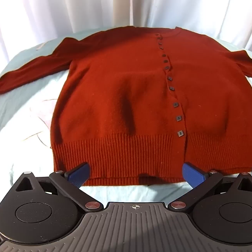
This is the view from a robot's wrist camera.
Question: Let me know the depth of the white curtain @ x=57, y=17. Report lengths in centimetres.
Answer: 41.4 cm

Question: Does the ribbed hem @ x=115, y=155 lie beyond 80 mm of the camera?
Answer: yes

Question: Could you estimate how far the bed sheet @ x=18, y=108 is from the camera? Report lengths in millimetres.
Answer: 284 mm

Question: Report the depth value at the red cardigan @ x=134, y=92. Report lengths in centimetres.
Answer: 23.1 cm

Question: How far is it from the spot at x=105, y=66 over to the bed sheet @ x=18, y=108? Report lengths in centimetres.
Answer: 23.9 cm

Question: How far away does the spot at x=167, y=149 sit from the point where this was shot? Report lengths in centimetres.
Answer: 18.5 cm

